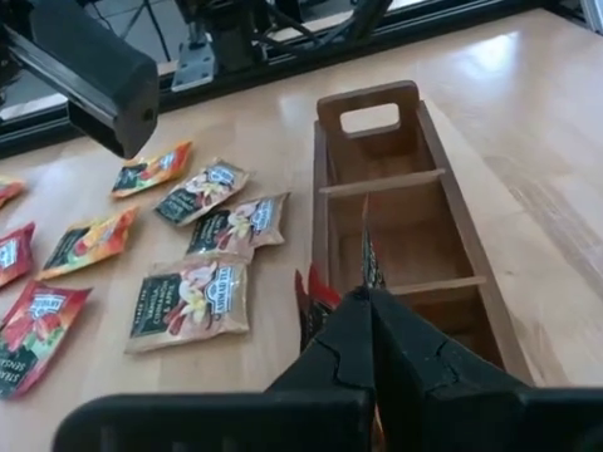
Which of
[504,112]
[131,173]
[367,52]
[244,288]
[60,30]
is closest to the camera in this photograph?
[60,30]

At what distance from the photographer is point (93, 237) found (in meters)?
0.325

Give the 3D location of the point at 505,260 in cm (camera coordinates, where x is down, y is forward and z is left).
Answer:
(2.0, 22.5, -11.7)

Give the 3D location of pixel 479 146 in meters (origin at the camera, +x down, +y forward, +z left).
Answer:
(-0.061, 0.304, -0.136)

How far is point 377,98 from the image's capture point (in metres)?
0.273

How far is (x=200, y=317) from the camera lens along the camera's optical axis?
0.242m

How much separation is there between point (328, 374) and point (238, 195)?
0.918 feet

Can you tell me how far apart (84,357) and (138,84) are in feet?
0.626

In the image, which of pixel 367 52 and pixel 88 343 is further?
pixel 367 52

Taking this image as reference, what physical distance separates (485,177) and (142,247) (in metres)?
0.256

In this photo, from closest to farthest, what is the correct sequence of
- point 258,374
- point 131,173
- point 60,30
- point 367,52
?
point 60,30 < point 258,374 < point 131,173 < point 367,52

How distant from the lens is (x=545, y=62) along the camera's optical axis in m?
0.370

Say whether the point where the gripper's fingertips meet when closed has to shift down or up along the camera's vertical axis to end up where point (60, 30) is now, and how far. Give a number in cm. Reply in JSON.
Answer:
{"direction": "up", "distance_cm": 7.8}

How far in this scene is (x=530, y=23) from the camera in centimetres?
43.6

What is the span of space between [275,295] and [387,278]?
2.69 inches

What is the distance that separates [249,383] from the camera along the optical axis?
8.29 inches

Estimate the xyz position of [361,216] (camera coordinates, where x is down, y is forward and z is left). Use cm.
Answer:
(-0.6, 23.9, -3.5)

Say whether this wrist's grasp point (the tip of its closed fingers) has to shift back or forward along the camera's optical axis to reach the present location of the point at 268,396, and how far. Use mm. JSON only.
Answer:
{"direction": "back", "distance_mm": 73}

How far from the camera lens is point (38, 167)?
0.460 m

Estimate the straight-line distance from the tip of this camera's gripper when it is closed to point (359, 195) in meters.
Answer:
0.127

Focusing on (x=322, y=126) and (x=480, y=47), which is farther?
(x=480, y=47)

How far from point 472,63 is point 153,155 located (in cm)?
33.3

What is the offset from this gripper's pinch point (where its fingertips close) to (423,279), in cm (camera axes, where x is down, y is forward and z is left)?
(1.0, 11.6, -5.3)

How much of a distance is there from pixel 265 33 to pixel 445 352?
49.6 centimetres

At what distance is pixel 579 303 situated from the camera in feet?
0.640

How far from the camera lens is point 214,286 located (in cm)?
25.4

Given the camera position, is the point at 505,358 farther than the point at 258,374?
No
